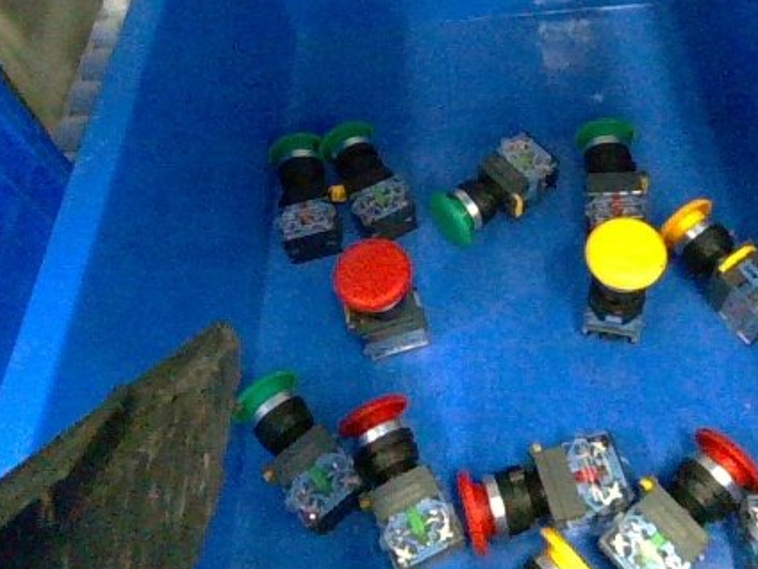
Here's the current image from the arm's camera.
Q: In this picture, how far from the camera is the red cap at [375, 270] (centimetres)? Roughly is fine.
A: 37 centimetres
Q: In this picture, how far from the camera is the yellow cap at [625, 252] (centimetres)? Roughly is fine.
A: 36 centimetres
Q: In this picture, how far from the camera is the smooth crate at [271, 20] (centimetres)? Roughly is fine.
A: 51 centimetres
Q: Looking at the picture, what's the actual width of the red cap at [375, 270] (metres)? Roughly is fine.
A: 0.04 metres
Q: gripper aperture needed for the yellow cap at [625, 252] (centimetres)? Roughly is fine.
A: 4 centimetres
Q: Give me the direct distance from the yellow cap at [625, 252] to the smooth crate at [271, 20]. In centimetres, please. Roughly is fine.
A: 31 centimetres
